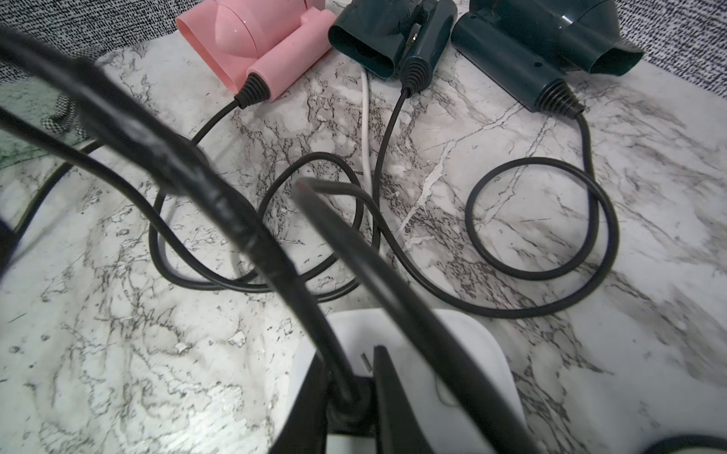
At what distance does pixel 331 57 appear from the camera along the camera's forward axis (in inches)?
11.00

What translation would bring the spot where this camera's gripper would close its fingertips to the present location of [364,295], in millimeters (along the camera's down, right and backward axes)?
(-8, 6, -59)

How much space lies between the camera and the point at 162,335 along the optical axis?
0.150 m

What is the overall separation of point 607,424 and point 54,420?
0.275 m

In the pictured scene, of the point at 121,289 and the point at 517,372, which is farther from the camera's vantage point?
the point at 121,289

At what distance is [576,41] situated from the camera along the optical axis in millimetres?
204

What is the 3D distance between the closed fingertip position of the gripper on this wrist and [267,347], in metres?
0.071

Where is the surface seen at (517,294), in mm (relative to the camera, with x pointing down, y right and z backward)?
(41, 97, -150)

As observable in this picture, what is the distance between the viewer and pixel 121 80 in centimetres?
28.3

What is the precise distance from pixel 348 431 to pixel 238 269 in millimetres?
121

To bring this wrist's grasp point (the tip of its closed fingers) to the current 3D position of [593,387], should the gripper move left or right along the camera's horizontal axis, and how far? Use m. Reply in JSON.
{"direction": "right", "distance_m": 0.120}

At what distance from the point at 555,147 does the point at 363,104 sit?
16.2 centimetres

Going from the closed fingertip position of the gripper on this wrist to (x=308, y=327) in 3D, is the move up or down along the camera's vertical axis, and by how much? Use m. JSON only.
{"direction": "up", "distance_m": 0.025}

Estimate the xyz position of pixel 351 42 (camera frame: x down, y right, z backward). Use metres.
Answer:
(-0.161, -0.002, -0.247)

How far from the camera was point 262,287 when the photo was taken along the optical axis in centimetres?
15.7

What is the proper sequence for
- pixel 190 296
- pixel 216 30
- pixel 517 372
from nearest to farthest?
pixel 517 372, pixel 190 296, pixel 216 30

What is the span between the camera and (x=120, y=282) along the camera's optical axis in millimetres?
167

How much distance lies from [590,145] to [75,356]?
366mm

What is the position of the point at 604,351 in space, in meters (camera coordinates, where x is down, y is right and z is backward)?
(0.065, 0.133, -0.134)

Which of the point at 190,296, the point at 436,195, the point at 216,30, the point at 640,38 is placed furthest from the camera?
the point at 640,38

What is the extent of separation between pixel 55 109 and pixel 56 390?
0.794 feet

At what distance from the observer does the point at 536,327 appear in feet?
0.464

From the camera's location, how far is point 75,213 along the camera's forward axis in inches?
7.70

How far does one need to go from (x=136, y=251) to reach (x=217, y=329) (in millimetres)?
86

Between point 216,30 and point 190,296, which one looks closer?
point 190,296

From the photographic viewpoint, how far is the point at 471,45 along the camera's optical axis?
0.252 m

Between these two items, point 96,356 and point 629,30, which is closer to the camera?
point 96,356
